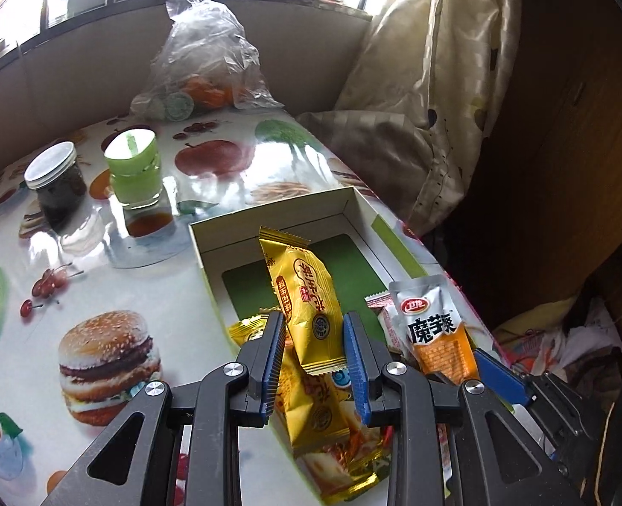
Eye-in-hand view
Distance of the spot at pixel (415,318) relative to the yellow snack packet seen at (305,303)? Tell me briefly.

Somewhere around 3.6 inches.

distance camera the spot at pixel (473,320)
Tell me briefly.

Somewhere near 8.3 inches.

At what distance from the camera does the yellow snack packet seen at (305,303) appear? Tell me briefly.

4.5 inches, roughly.

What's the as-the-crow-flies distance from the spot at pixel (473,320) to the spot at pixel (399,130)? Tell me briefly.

Roughly 17.0 inches.

